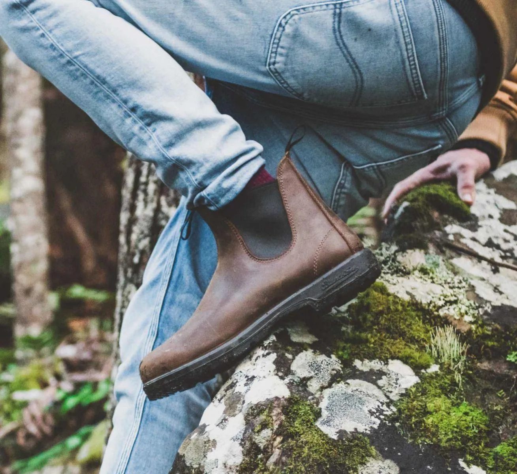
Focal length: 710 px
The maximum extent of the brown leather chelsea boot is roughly 11 inches.
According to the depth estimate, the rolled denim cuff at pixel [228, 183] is 30 inches from the camera.
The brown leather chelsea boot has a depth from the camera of 31 inches.
